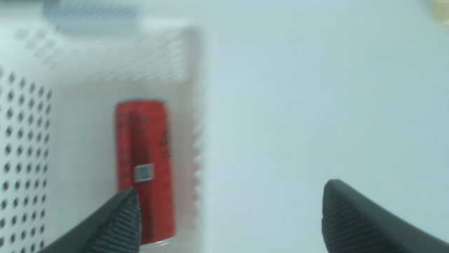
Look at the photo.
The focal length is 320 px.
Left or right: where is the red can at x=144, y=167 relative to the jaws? Hmm, left.
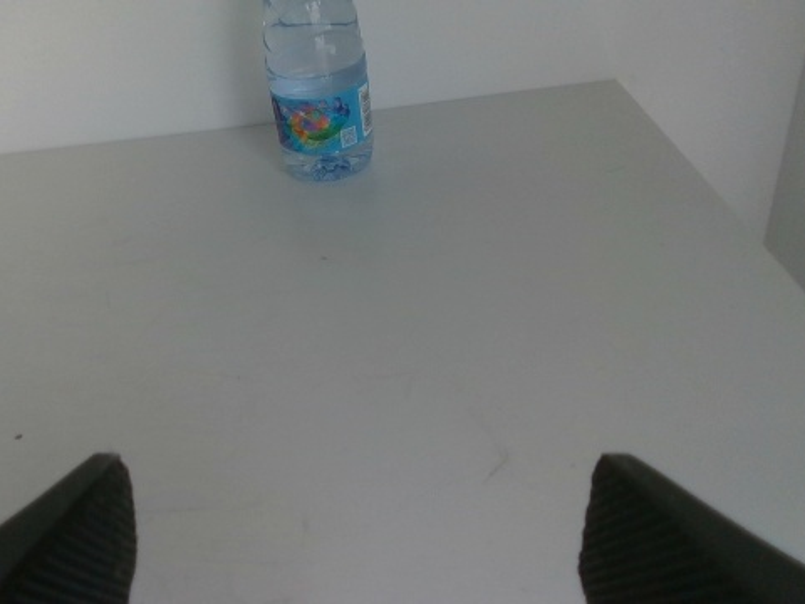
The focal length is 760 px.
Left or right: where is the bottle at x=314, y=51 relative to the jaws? Hmm, left.
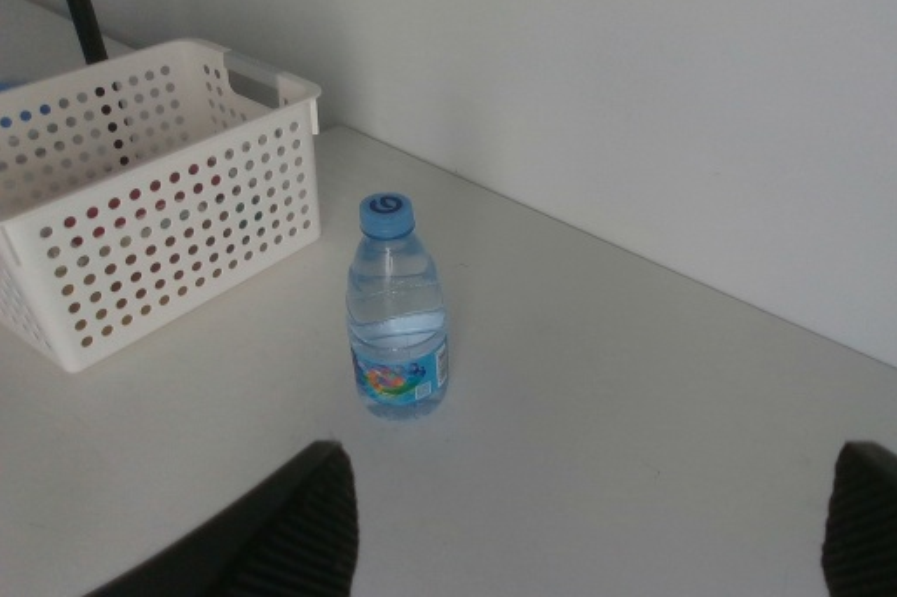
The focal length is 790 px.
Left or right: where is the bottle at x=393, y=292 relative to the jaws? Hmm, left.
